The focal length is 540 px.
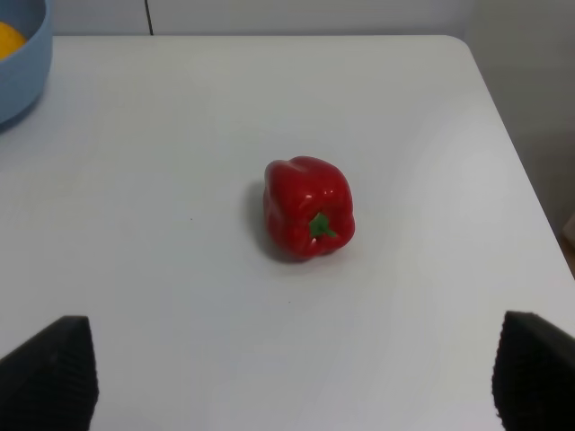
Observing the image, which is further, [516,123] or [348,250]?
[516,123]

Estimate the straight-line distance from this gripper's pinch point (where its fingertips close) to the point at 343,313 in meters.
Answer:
0.310

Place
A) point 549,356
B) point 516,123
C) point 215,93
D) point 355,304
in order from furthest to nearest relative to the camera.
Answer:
point 516,123, point 215,93, point 355,304, point 549,356

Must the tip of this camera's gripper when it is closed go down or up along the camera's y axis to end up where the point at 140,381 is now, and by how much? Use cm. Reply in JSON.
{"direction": "down", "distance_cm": 8.3}

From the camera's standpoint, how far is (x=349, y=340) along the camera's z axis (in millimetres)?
409

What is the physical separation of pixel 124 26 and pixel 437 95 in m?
0.367

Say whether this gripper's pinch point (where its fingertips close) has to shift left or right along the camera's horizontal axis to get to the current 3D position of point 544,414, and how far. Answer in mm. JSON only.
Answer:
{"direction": "right", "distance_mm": 44}

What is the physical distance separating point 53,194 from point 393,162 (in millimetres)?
317

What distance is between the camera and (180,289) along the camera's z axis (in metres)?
0.430

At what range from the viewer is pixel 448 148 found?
0.548 meters

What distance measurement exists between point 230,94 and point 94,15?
0.607 feet

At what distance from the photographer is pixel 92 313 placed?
0.412 m

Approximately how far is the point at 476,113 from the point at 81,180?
40.8cm

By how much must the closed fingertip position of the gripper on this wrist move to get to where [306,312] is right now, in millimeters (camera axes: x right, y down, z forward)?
(12, 42, 303)

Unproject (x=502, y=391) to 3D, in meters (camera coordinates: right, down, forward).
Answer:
(0.047, 0.038, 0.119)

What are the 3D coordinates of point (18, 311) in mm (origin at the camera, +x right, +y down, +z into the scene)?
(-200, 69, 410)

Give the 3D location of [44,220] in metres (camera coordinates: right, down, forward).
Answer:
(-0.205, 0.001, 0.465)

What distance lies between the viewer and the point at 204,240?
46.2 cm

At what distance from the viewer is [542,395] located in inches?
4.09

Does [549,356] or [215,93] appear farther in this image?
[215,93]

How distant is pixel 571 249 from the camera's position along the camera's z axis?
1.112 meters

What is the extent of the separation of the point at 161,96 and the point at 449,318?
36.8 centimetres

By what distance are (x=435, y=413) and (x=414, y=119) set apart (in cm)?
31.3

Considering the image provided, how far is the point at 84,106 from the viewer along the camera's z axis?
563mm

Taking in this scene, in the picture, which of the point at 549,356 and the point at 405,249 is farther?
the point at 405,249

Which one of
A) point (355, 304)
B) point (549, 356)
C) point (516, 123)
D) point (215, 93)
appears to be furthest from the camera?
point (516, 123)

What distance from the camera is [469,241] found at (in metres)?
0.472
